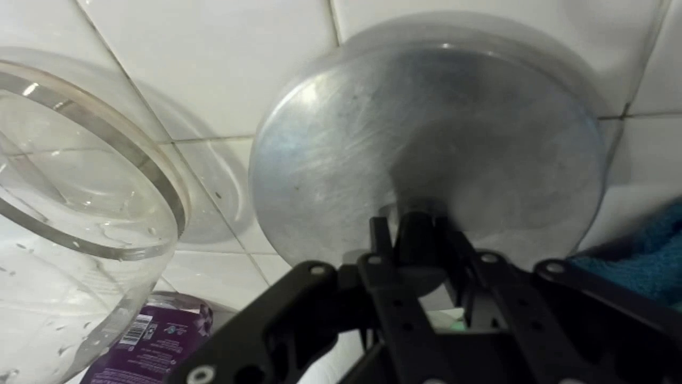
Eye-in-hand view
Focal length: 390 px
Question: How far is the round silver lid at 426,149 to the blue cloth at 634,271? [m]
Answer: 0.128 m.

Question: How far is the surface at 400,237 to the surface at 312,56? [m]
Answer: 0.084 m.

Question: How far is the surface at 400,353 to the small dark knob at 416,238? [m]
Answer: 0.078 m.

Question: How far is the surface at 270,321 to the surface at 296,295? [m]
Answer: 0.012 m.

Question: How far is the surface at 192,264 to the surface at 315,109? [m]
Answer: 0.239 m.

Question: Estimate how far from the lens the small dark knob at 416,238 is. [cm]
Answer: 15.3 cm.

